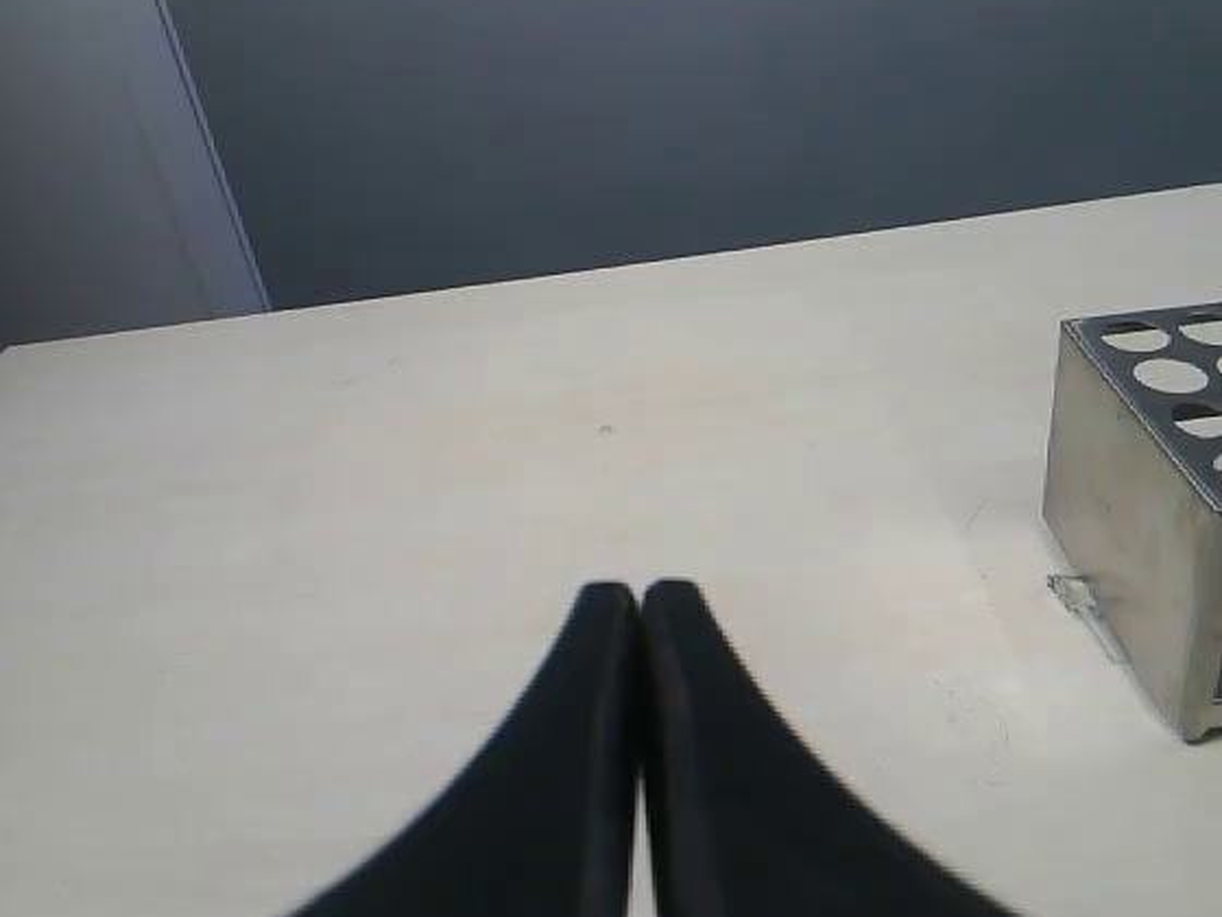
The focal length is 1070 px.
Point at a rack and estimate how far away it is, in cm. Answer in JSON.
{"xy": [1153, 536], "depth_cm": 33.8}
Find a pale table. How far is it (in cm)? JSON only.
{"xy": [326, 536], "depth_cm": 49.1}
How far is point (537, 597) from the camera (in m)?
0.434
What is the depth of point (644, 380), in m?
0.578
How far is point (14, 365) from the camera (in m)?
0.698
